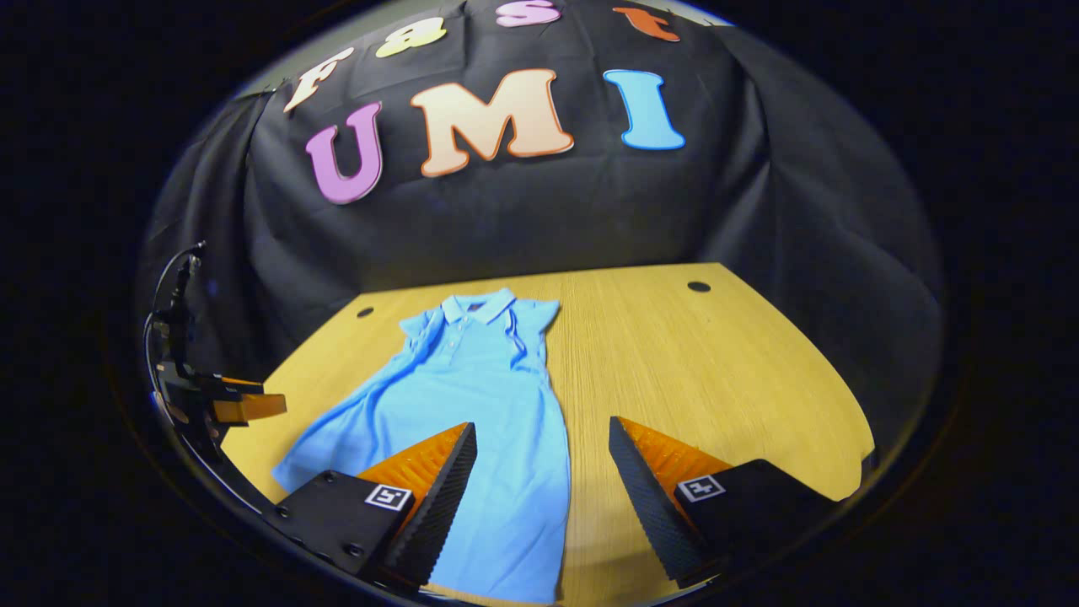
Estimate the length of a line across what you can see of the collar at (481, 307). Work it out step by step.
Real size ≈ 15.1 cm
Opposite edges: (443, 313), (510, 303)
Size in pixels = √((510 - 443)² + (313 - 303)²) = 68 px
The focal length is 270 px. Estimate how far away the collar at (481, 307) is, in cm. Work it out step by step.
Depth = focal length · real size / size in pixels = 270 · 15.1 / 68 = 60.0 cm
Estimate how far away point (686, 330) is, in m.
0.40
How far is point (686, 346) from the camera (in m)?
0.36
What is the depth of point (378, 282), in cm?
73.5
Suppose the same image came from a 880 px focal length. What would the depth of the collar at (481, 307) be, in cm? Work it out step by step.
Depth = focal length · real size / size in pixels = 880 · 15.1 / 68 = 195.4 cm
